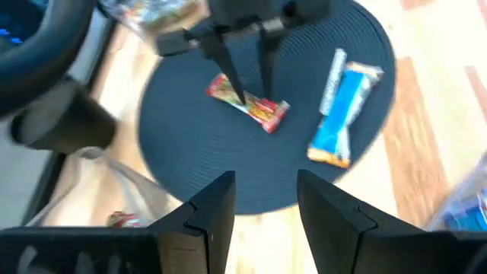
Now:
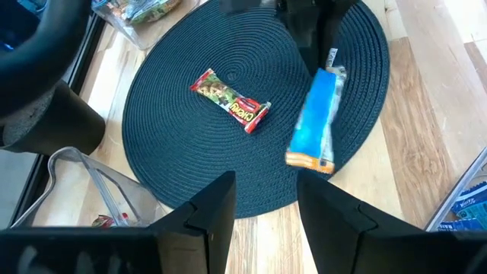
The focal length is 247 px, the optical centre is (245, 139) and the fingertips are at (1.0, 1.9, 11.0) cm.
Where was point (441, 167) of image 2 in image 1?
[437, 180]
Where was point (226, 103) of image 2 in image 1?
[243, 105]
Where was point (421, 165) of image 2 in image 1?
[418, 177]
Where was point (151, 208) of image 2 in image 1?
[163, 207]
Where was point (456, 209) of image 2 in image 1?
[448, 220]
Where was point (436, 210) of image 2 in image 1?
[430, 220]
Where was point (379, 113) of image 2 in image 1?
[381, 125]
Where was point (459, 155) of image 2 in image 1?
[455, 170]
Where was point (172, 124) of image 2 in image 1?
[187, 125]
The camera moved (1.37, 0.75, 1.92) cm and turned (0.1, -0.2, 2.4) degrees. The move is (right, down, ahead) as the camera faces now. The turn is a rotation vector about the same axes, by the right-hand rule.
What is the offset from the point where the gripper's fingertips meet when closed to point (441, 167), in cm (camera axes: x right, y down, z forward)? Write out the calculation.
Match in image 1: (437, 180)
Lens distortion: small
Without the rotation = (437, 180) rotated by (-0.1, 0.2, -2.4) degrees = (440, 172)
Parallax in y = 172 - 167 = 5 px, too small to triangulate
Estimated depth ~ 21.6 cm
Right of the camera ~ 17.4 cm
Down from the camera ~ 2.4 cm
From the fingertips = (right, down, depth) - fingertips = (17.4, 2.4, 21.6) - (1.0, 1.9, 11.0) = (16.4, 0.5, 10.6) cm
If I closed now, would that point be between the fingertips? no
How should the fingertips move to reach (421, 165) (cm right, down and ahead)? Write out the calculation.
Match in image 1: (418, 177)
Lens distortion: small
Without the rotation = (418, 177) rotated by (-0.1, 0.2, -2.4) degrees = (421, 170)
Parallax in y = 170 - 165 = 5 px, too small to triangulate
Estimated depth ~ 22.2 cm
Right of the camera ~ 16.0 cm
Down from the camera ~ 2.4 cm
From the fingertips = (right, down, depth) - fingertips = (16.0, 2.4, 22.2) - (1.0, 1.9, 11.0) = (15.0, 0.5, 11.2) cm
If I closed now, would that point be between the fingertips? no
